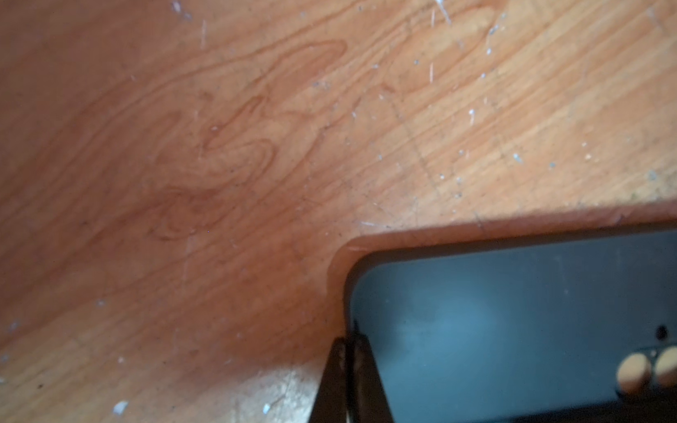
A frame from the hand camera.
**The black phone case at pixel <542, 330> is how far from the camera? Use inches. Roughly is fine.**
4 in

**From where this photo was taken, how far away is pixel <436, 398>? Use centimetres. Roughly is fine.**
11 cm

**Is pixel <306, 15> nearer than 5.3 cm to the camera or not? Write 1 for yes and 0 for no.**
0

